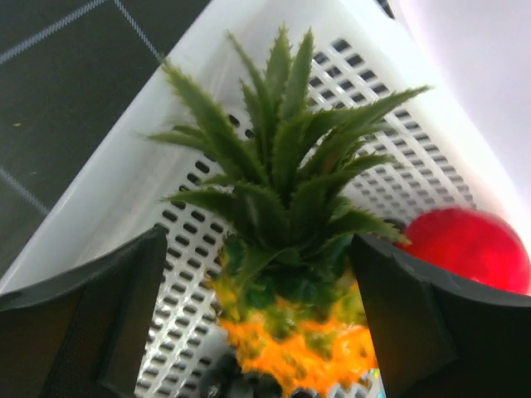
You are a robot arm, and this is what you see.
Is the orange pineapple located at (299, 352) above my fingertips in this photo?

no

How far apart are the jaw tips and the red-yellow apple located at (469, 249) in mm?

approx. 123 millimetres

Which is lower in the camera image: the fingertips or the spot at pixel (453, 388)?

the spot at pixel (453, 388)

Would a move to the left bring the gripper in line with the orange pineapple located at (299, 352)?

no

